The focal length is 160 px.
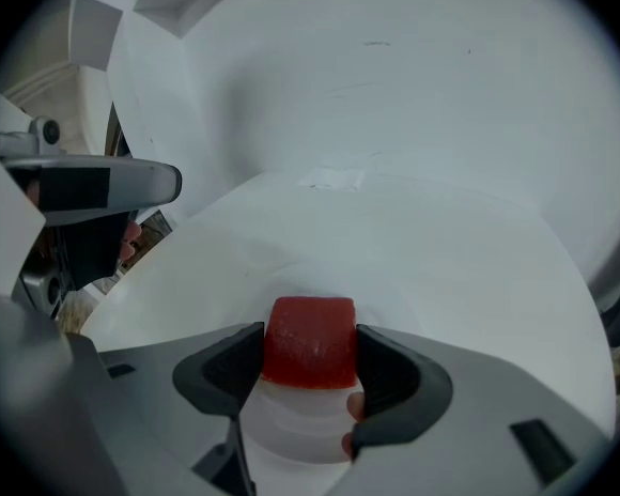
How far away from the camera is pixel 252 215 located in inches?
10.91

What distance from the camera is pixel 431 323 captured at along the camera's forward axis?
11.3 cm

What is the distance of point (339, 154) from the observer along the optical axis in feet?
1.123

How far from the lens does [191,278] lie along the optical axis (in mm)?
188

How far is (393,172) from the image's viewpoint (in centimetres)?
31.5

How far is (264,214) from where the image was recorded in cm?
27.3

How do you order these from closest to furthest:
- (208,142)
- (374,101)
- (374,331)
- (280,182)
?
(374,331)
(374,101)
(280,182)
(208,142)

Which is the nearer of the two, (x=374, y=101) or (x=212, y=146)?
(x=374, y=101)

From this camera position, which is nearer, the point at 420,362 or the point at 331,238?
the point at 420,362

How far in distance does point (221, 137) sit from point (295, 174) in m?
0.315

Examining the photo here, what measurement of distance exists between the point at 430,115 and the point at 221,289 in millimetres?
441

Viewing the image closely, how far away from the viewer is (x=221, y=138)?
0.439m

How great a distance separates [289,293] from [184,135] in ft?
2.062

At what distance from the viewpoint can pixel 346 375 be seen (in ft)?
0.289

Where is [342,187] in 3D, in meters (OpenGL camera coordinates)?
(0.063, 0.118, -0.300)

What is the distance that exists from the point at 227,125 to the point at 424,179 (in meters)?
0.569

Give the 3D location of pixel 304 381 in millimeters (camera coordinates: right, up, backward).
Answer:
(-4, -87, -89)

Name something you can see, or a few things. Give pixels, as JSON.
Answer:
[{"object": "plate", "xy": [375, 306]}]
